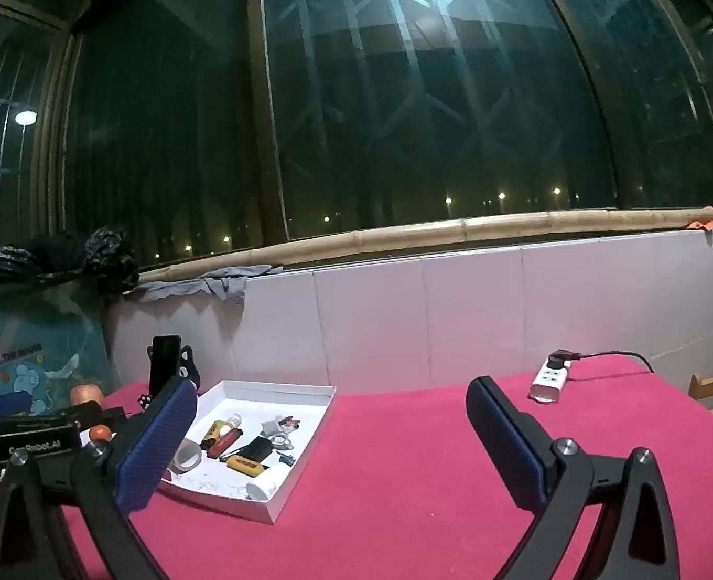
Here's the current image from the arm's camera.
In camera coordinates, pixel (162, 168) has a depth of 79.0 cm.
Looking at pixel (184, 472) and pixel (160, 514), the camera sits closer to pixel (160, 514).
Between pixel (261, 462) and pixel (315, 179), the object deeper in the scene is pixel (315, 179).
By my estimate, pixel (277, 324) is 61.3 cm from the camera.
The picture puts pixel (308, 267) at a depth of 62.6 cm.
